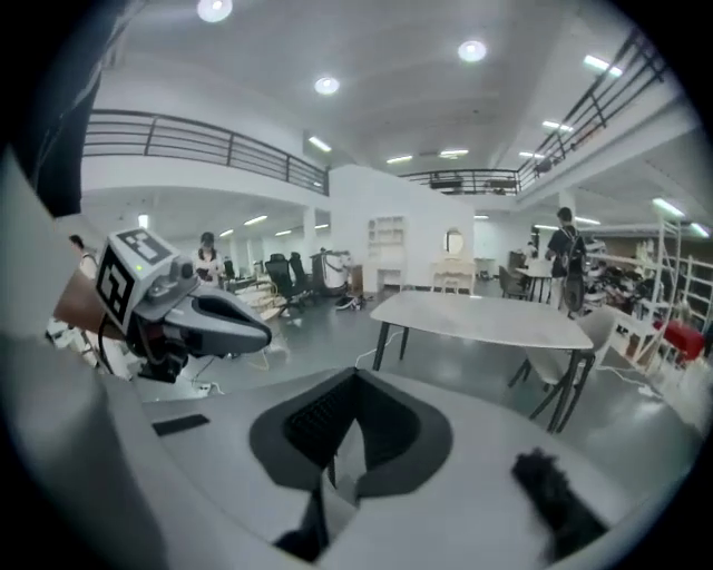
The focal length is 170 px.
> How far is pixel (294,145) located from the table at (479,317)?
563 centimetres
